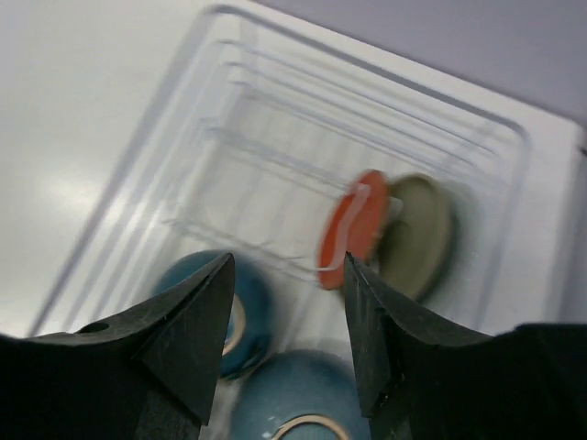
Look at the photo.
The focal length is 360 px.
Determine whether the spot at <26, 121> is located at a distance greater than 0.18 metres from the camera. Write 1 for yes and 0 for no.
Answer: 1
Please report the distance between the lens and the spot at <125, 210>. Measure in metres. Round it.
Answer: I'd say 0.38 metres.
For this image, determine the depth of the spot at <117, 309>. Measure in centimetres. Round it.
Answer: It's about 37 centimetres away.
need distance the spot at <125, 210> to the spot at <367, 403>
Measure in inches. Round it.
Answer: Straight line: 14 inches.
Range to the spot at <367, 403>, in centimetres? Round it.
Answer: The camera is 10 centimetres from the spot at <367, 403>.
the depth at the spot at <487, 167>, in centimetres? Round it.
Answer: Approximately 43 centimetres.
